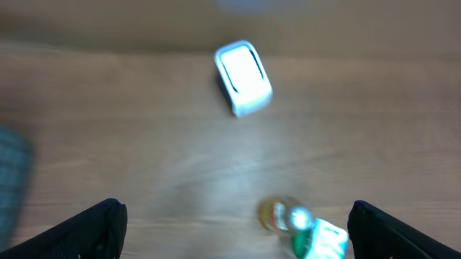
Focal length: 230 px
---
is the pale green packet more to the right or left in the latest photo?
right
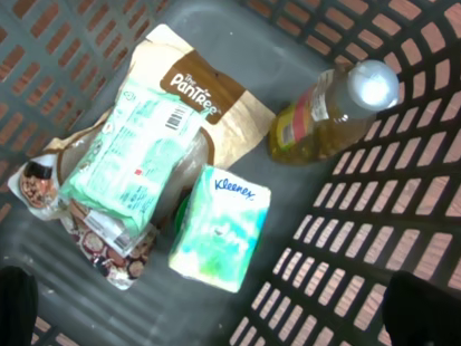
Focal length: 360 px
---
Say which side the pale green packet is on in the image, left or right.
left
